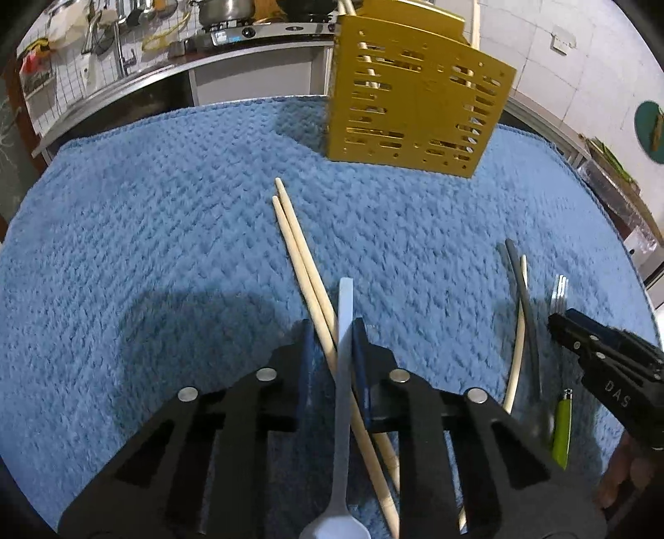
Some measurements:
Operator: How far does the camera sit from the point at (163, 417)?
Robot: 0.053 m.
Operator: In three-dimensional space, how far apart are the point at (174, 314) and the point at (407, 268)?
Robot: 0.138 m.
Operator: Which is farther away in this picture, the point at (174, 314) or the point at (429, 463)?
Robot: The point at (174, 314).
